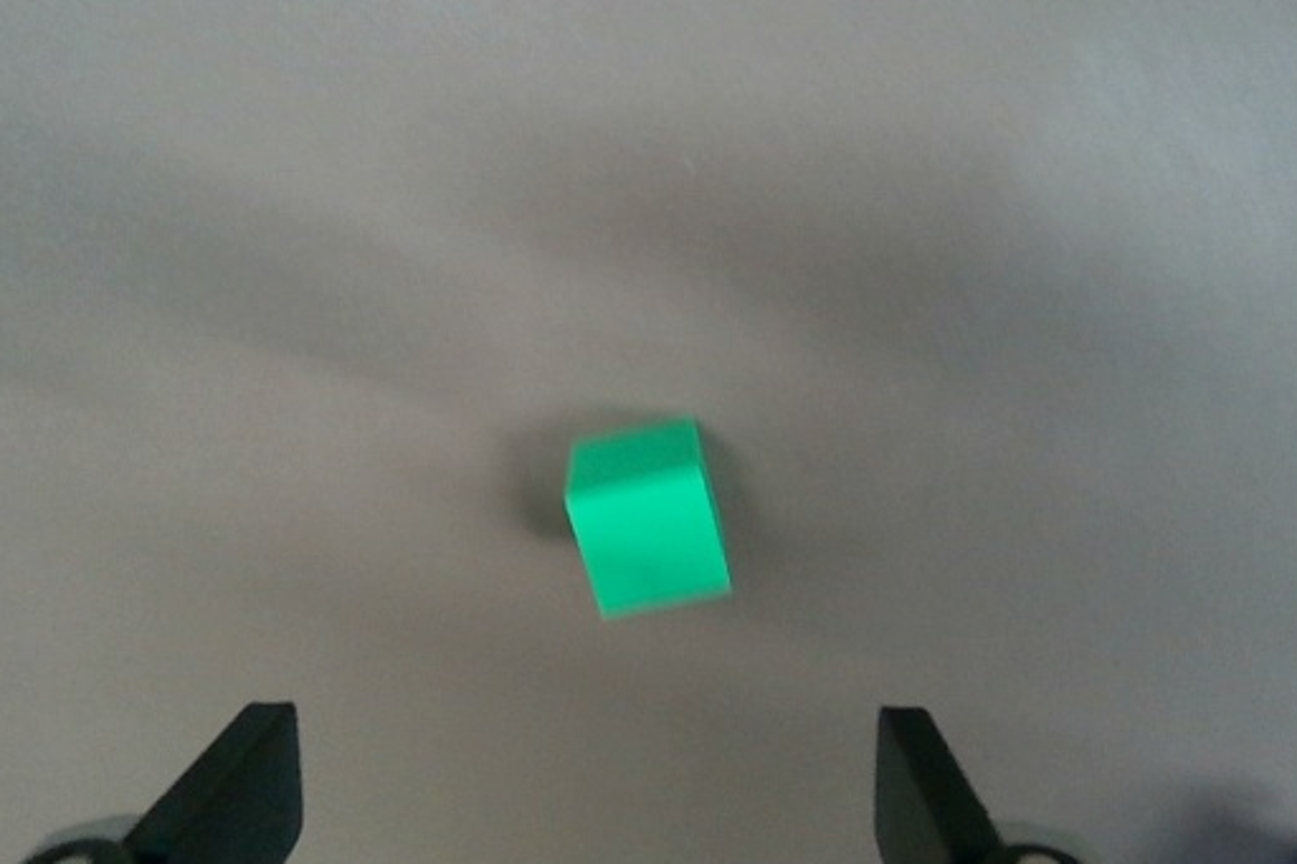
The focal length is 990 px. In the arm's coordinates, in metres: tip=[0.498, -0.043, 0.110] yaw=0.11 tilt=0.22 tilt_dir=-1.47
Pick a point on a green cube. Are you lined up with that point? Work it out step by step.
Green cube: pixel (639, 502)
Going straight down, the gripper lands at: (608, 563)
Gap right in the picture ≈ 0.008 m
Gap up in the picture ≈ 0.016 m
Picture right, in the arm's axes = (cos(yaw), sin(yaw)) = (cos(0.11), sin(0.11)) = (0.994, 0.110)
Picture up, in the arm's axes = (-sin(yaw), cos(yaw)) = (-0.110, 0.994)
Move = gap right × picture right + gap up × picture up = 0.008 × (0.994, 0.110) + 0.016 × (-0.110, 0.994) = (0.006, 0.017) m
Target = tip + move = (0.498, -0.043) + (0.006, 0.017) = (0.504, -0.026) m
Length of the move = √(0.006² + 0.017²) = 0.018 m
Lined up (within 0.02 m)? 0.018 < 0.02, so yes
